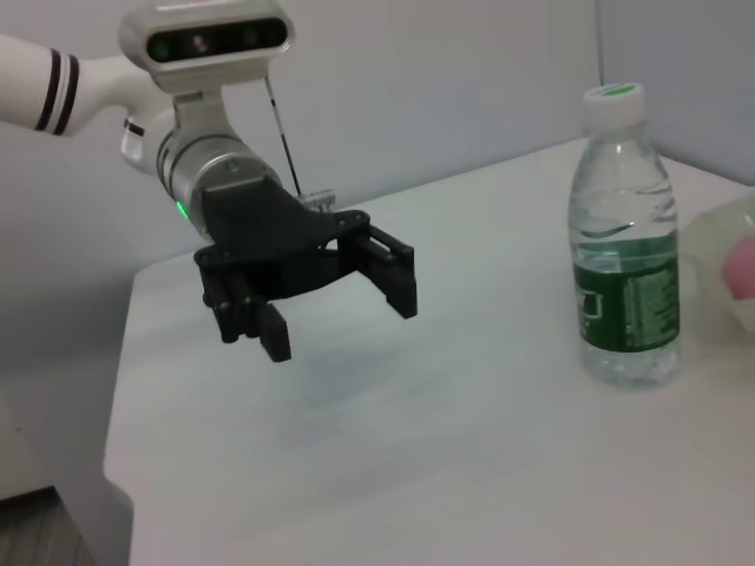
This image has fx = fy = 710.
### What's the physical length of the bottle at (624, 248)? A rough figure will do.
7 in

